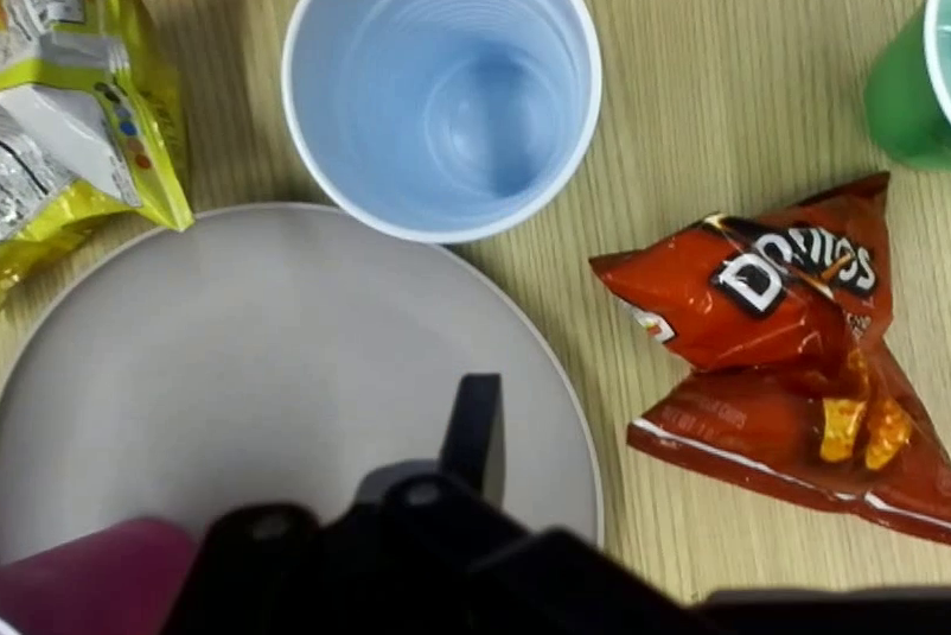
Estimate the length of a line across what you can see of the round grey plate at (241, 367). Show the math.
Actual span ≈ 23.9 cm
Edges: (4, 389), (560, 368)
Apparent span = √((560 - 4)² + (389 - 368)²) = 556 px
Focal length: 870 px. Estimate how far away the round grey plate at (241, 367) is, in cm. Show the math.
Distance from the camera = focal length × actual span / apparent span = 870 × 23.9 / 556 = 37.4 cm
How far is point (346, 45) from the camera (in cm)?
27.7
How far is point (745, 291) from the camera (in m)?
0.30
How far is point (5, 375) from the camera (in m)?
0.37
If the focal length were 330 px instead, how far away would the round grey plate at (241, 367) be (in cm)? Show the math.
Distance from the camera = focal length × actual span / apparent span = 330 × 23.9 / 556 = 14.2 cm
